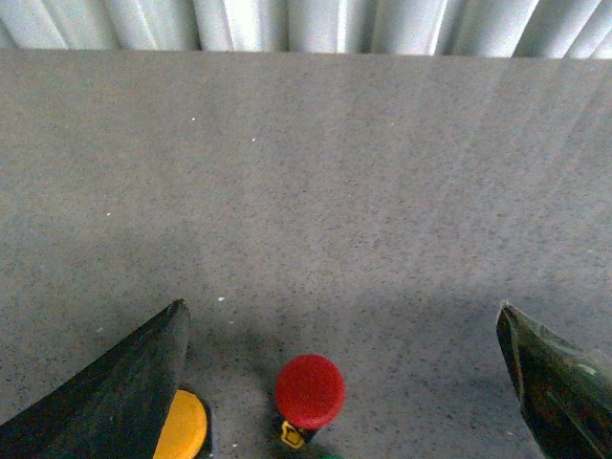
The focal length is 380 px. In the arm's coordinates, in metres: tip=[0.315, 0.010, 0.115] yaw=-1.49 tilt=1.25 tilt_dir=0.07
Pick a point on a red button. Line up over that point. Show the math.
Red button: at (310, 389)
Where the gripper would land: (309, 432)
Error right in the image ≈ 0.000 m
Error up in the image ≈ 0.020 m
Image right, in the arm's axes = (cos(yaw), sin(yaw)) = (cos(-1.49), sin(-1.49)) = (0.081, -0.997)
Image up, in the arm's axes = (-sin(yaw), cos(yaw)) = (0.997, 0.081)
Move = error right * image right + error up * image up = 0.000 * (0.081, -0.997) + 0.020 * (0.997, 0.081) = (0.020, 0.002) m
Target = tip + move = (0.315, 0.010) + (0.020, 0.002) = (0.335, 0.012) m
Distance to move = sqrt(0.020^2 + 0.002^2) = 0.02010 m
Lined up to begin with (within 0.02 m)? 0.02010 >= 0.02, so no
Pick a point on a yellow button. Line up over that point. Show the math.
Yellow button: at (184, 426)
Where the gripper would land: (309, 432)
Error right in the image ≈ -0.063 m
Error up in the image ≈ 0.003 m
Image right, in the arm's axes = (cos(yaw), sin(yaw)) = (cos(-1.49), sin(-1.49)) = (0.081, -0.997)
Image up, in the arm's axes = (-sin(yaw), cos(yaw)) = (0.997, 0.081)
Move = error right * image right + error up * image up = -0.063 * (0.081, -0.997) + 0.003 * (0.997, 0.081) = (-0.002, 0.063) m
Target = tip + move = (0.315, 0.010) + (-0.002, 0.063) = (0.313, 0.073) m
Distance to move = sqrt((-0.002)^2 + 0.063^2) = 0.063 m
Lined up to begin with (within 0.02 m)? 0.063 >= 0.02, so no
